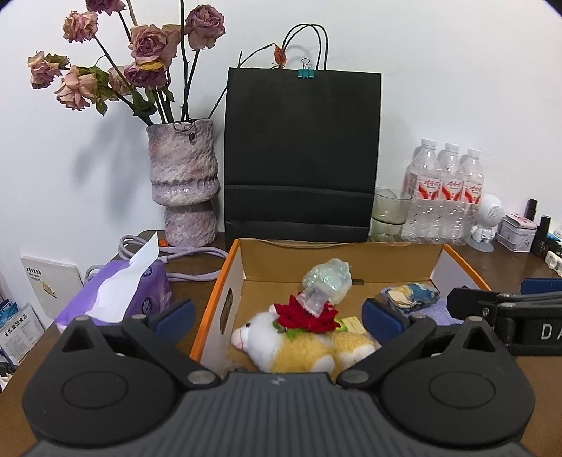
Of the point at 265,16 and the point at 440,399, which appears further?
the point at 265,16

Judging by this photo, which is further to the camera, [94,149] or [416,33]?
[94,149]

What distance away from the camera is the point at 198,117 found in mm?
489

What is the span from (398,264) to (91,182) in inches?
29.04

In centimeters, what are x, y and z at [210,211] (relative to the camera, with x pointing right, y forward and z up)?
(-13.5, 49.9, 4.7)

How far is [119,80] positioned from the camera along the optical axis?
0.35 meters

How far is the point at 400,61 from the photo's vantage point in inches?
16.27

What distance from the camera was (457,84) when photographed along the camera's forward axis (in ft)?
1.36

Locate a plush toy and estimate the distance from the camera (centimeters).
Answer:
[301, 343], 20.1 centimeters

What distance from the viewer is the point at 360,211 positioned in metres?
0.43

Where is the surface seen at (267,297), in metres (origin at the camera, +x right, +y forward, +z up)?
(-0.017, 0.367, -0.087)

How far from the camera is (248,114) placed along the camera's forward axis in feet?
1.27

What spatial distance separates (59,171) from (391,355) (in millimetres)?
861

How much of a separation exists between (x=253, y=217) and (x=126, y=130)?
384 mm

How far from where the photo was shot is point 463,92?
0.42 m

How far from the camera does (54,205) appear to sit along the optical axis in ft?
1.95

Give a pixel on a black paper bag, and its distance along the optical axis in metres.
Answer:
[301, 154], 0.411 metres

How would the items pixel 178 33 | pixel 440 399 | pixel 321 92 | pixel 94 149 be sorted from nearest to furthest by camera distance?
1. pixel 440 399
2. pixel 178 33
3. pixel 321 92
4. pixel 94 149

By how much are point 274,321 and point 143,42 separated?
0.38m

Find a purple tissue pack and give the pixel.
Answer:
[119,295]

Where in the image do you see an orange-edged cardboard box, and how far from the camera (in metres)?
[214,299], 0.250 metres

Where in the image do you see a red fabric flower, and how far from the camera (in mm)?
(309, 316), 213 mm
